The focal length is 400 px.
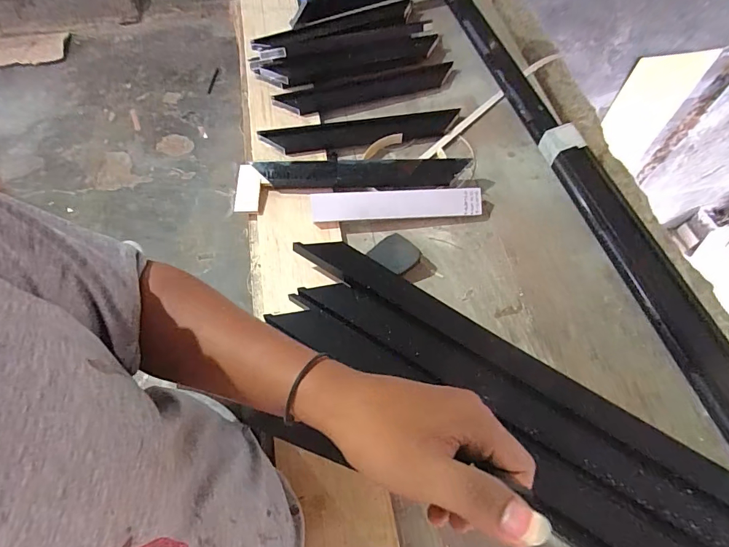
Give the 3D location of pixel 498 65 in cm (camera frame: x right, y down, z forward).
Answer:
(28.5, -44.4, 86.1)

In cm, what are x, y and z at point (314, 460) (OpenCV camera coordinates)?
(-5.9, 22.1, 47.7)

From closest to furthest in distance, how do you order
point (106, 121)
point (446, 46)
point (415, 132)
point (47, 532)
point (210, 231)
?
point (47, 532), point (415, 132), point (446, 46), point (210, 231), point (106, 121)

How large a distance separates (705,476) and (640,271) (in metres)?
0.275

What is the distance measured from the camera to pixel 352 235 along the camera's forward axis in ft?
2.163

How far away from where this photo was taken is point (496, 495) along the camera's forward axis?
0.569 ft

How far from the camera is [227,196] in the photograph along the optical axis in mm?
1690

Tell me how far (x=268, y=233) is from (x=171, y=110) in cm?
172.0

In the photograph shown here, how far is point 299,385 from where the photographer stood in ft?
0.795

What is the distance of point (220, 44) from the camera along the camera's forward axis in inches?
89.64

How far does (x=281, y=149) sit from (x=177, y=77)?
5.972 ft

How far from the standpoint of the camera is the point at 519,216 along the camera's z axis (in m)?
0.683

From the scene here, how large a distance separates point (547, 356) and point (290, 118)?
23.49 inches

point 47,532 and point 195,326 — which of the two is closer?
point 47,532

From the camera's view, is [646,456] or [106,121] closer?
[646,456]

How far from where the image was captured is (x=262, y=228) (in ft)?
2.119

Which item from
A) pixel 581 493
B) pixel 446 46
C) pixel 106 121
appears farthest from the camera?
pixel 106 121

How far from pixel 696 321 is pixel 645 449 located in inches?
7.85

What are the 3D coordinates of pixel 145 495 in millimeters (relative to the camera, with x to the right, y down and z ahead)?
(-105, 106, 193)

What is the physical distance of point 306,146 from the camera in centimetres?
72.9

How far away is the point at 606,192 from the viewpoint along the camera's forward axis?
0.657 metres

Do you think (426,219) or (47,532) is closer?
(47,532)

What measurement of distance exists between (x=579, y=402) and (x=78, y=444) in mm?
509
